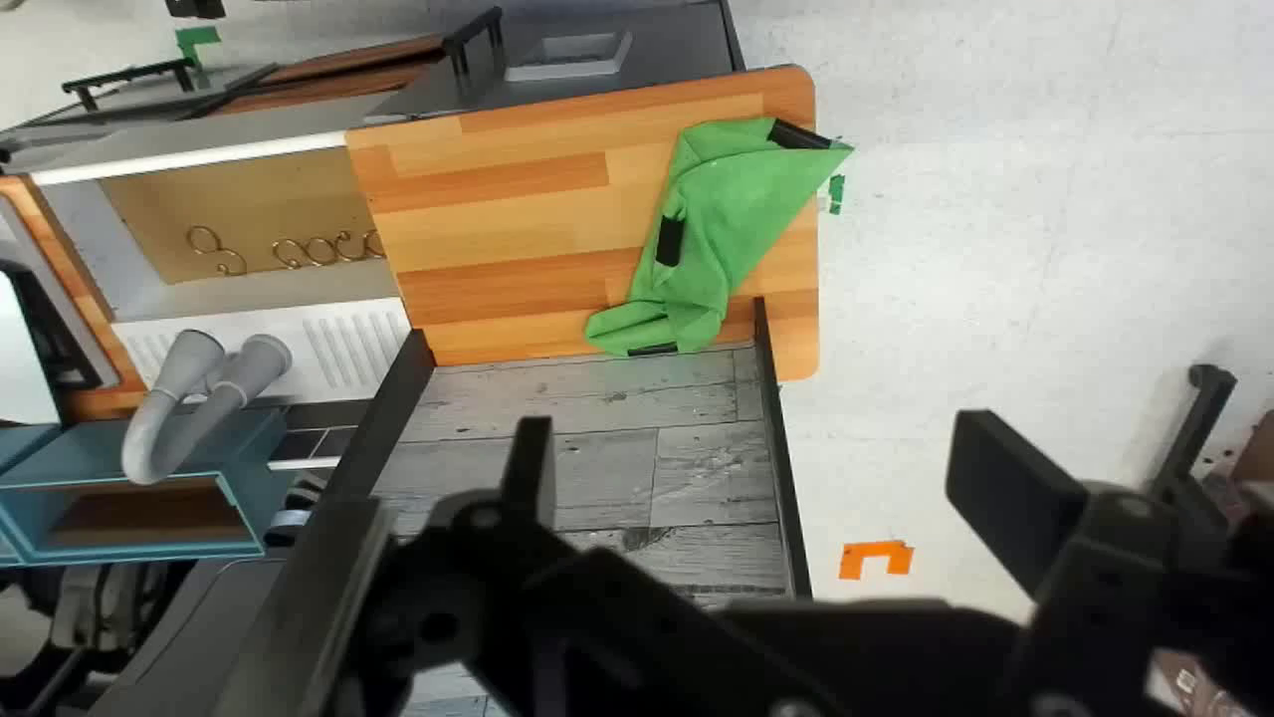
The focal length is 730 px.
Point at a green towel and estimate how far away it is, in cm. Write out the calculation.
Position in the image: (741, 185)
Edge pixels: (611, 353), (781, 122)
Size in the image = √((781 - 611)² + (353 - 122)²) = 287 px
Actual size ≈ 26.1 cm
Depth = focal length · actual size / size in the image = 730 · 26.1 / 287 = 66.4 cm
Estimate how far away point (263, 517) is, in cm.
81.3
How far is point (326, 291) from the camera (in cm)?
76.5
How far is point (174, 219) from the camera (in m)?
0.790
